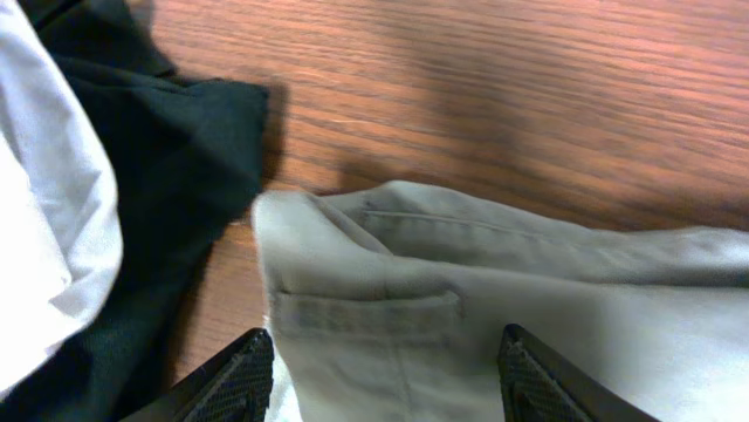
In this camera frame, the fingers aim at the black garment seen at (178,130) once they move up.
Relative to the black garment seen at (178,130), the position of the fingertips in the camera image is lower.
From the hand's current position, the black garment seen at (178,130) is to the left.
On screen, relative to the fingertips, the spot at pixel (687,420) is lower.
